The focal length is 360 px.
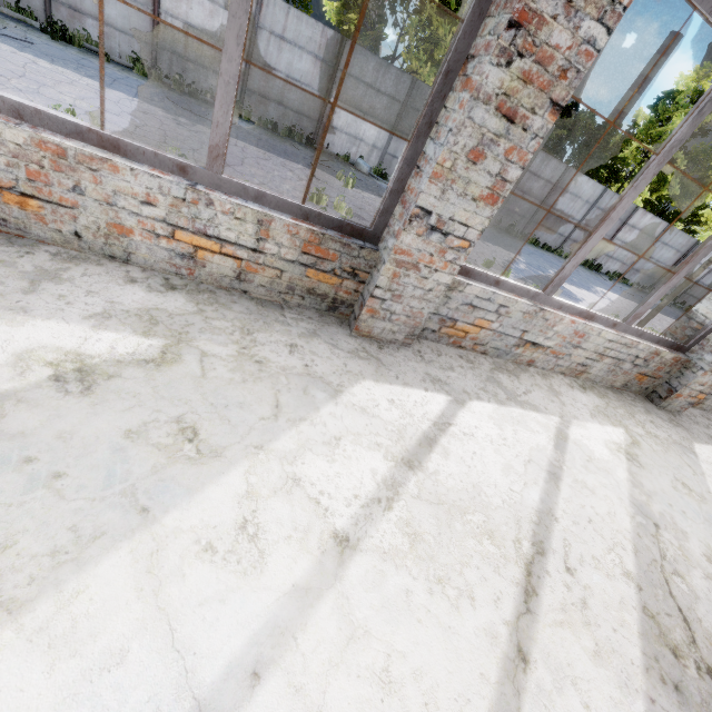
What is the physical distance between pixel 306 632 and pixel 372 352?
2.01 m

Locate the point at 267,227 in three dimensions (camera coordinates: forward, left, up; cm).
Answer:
(259, 64, 93)

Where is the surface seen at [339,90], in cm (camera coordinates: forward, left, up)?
(1405, 64, 1047)

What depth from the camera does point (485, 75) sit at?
2020 mm

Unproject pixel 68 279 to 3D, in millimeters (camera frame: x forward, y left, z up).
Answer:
(2260, 1825, 484)

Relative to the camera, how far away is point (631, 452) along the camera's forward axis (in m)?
3.56

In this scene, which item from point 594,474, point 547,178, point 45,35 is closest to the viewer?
point 594,474

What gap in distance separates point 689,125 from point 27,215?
15.5 feet

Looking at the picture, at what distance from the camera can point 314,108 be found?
14320 millimetres

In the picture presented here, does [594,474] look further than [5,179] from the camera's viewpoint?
Yes

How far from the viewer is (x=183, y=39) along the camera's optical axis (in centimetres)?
1241

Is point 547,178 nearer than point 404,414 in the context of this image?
No

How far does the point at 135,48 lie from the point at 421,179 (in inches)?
626

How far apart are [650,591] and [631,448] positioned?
1.72 meters

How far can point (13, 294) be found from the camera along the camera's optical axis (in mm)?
2014

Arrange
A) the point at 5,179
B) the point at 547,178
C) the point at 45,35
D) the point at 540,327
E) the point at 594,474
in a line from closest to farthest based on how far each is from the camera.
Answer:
the point at 5,179
the point at 594,474
the point at 540,327
the point at 45,35
the point at 547,178

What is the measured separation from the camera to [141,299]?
2391 millimetres

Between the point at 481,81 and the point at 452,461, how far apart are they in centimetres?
232

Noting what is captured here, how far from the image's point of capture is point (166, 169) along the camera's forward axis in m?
2.35

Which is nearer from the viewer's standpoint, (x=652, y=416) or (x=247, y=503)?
(x=247, y=503)

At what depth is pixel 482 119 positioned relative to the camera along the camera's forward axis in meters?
2.17

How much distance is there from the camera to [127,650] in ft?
3.81

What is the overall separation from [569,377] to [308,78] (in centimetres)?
1502
